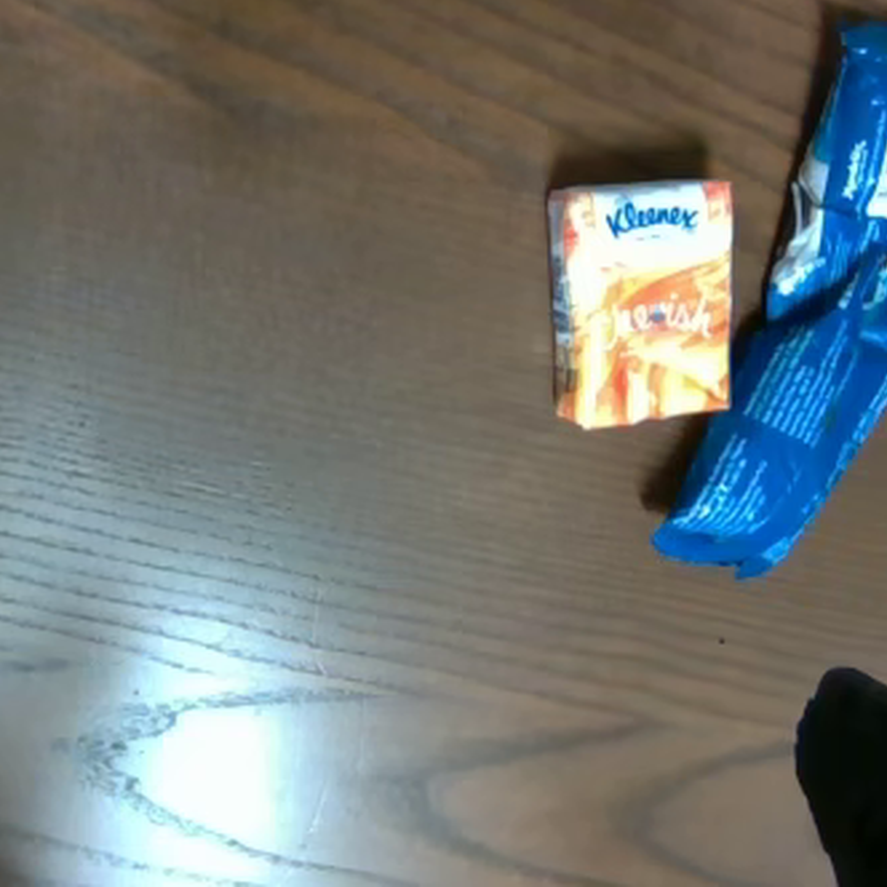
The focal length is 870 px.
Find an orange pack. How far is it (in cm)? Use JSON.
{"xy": [639, 236], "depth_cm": 25.9}
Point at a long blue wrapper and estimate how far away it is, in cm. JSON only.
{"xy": [885, 174], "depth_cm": 26.8}
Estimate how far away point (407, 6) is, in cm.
26.2
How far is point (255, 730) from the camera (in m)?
0.306
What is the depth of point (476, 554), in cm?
30.7
